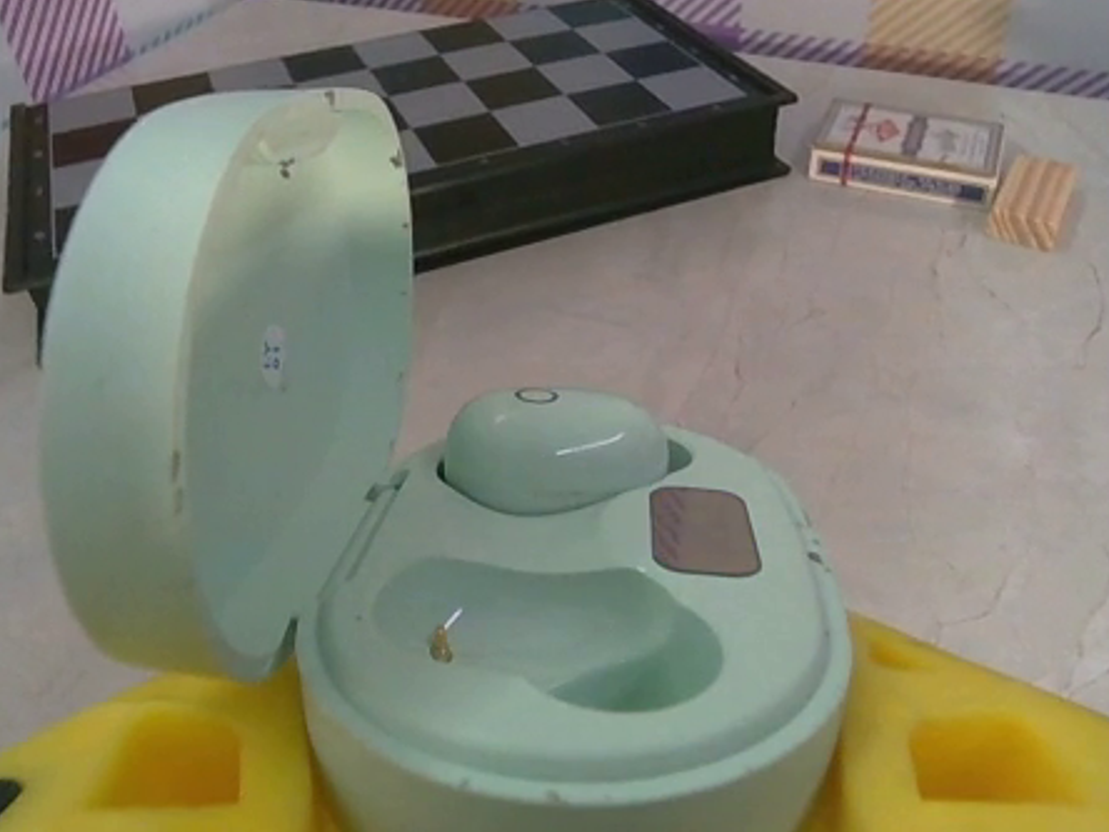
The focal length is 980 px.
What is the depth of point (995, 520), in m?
0.317
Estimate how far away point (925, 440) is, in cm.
34.7
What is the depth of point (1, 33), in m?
0.598
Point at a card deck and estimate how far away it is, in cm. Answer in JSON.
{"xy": [912, 153], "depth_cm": 47.7}
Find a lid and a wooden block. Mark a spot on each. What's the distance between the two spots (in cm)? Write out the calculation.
Lid: pixel (226, 381), depth ≈ 7.1 cm
Wooden block: pixel (1030, 203), depth ≈ 44.8 cm
Offset across the image ≈ 24.1 cm
Depth offset = 44.8 − 7.1 = 37.7 cm
Straight-line distance = √(offset across the image² + depth offset²) = √(24.1² + 37.7²) = 44.7 cm
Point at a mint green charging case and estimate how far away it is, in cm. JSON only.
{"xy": [575, 640], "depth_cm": 6.8}
